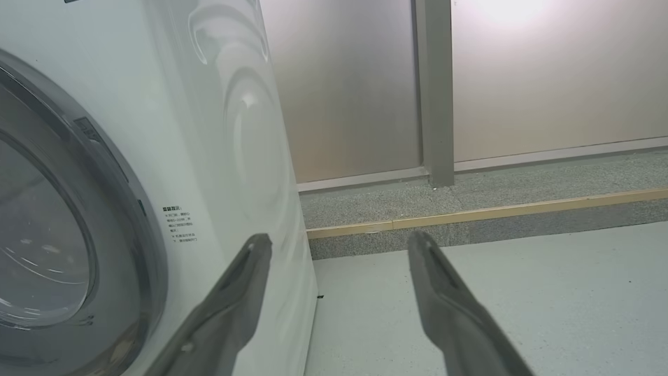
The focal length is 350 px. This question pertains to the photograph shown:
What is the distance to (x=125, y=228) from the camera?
37.8 cm

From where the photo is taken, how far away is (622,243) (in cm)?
100.0

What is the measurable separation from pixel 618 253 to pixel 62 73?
51.12 inches

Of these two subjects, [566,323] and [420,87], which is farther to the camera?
[420,87]

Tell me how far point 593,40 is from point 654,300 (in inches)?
35.98

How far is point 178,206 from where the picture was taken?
40.5 cm

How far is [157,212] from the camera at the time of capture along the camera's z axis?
1.343 ft

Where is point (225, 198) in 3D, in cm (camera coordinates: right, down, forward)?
(-14.4, 1.4, 45.5)

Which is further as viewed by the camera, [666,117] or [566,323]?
[666,117]

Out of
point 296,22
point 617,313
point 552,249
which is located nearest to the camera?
point 617,313

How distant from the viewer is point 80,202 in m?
0.382

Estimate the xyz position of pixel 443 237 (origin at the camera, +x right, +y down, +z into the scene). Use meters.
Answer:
(0.355, 0.160, 1.113)

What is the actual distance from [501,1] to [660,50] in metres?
0.637

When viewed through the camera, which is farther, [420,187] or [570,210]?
[420,187]

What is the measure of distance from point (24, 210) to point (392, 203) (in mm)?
1002

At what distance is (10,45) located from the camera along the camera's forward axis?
13.94 inches

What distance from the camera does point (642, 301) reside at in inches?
30.62

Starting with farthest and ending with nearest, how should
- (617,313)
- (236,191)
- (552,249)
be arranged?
1. (552,249)
2. (617,313)
3. (236,191)

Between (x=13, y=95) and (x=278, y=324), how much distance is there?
0.478m

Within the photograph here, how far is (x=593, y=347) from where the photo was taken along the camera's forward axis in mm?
685

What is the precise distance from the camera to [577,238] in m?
1.055

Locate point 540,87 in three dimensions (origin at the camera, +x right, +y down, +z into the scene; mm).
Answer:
(767, -376, 1263)

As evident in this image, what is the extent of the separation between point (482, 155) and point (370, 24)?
65.9 cm
